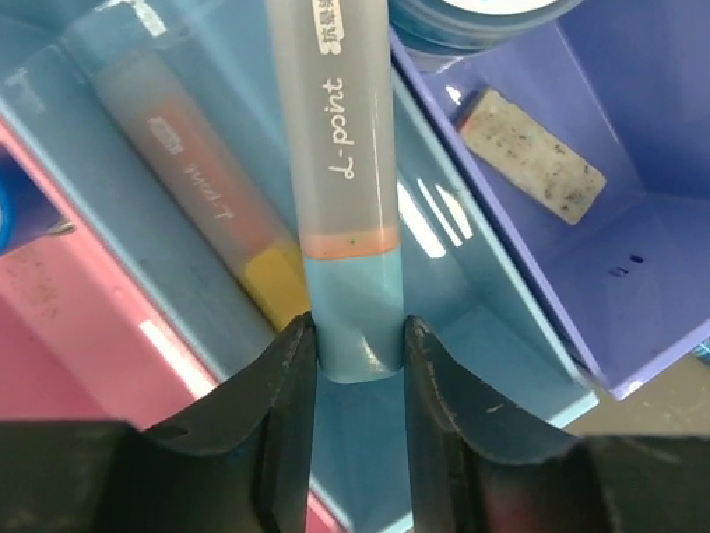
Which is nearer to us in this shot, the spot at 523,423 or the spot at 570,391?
the spot at 523,423

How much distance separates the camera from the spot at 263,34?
about 17.0 centimetres

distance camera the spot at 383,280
about 13.3 centimetres

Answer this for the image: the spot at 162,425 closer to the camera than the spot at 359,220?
yes

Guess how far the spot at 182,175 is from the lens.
about 17.2 centimetres

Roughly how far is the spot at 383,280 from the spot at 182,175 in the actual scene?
about 7.9 centimetres

